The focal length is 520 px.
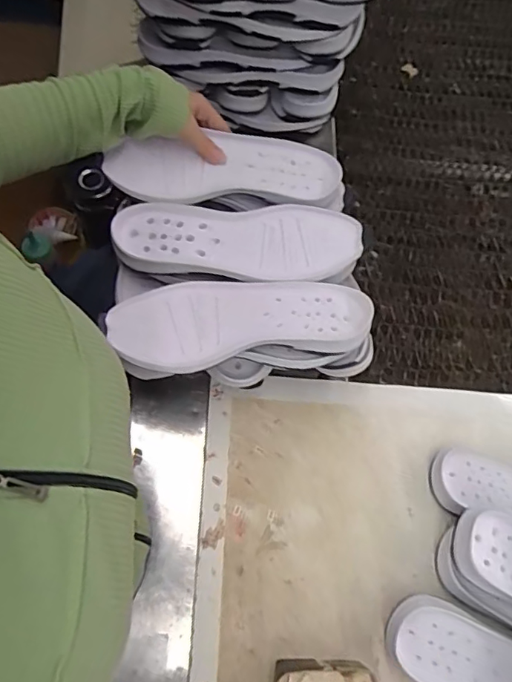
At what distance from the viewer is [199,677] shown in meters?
0.51

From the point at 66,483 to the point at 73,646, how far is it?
7.4cm

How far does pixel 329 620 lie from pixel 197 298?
35.4cm

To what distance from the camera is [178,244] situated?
0.54 m

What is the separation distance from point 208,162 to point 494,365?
0.46 m

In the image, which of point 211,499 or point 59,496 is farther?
point 211,499

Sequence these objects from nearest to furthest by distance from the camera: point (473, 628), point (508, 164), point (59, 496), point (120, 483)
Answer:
point (59, 496)
point (120, 483)
point (473, 628)
point (508, 164)

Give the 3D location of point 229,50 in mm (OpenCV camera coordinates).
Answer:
(-33, -367, 636)

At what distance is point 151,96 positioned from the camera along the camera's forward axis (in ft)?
1.62

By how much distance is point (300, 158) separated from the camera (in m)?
0.58

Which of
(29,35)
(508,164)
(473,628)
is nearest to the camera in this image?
(473,628)

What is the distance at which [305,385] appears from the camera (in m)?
0.63

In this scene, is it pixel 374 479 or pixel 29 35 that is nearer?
pixel 374 479

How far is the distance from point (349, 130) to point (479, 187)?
0.22 m

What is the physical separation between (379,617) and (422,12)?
1.01 metres

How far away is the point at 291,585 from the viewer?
0.55 meters

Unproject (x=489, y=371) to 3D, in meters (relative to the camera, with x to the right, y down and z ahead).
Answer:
(0.312, 0.040, 0.705)

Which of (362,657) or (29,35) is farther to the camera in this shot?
(29,35)

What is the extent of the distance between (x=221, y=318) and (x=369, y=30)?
69.5 centimetres

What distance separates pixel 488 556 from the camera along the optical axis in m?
0.52

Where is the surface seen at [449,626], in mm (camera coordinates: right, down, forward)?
(185, 274, 513)

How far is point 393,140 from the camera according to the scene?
0.82m

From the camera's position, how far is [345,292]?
21.14 inches
